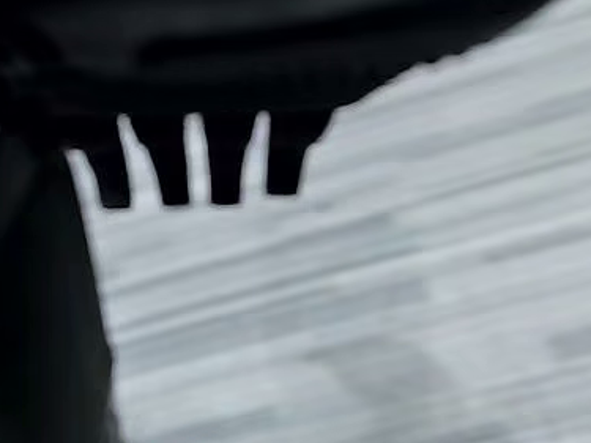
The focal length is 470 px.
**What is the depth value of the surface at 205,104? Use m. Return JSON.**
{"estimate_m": 0.071}

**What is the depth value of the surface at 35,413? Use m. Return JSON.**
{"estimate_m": 0.066}

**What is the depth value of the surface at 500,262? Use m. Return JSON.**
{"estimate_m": 0.690}

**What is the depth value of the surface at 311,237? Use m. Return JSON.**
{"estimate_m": 0.708}

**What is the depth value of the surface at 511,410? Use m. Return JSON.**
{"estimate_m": 0.622}

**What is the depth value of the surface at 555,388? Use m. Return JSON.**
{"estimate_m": 0.632}

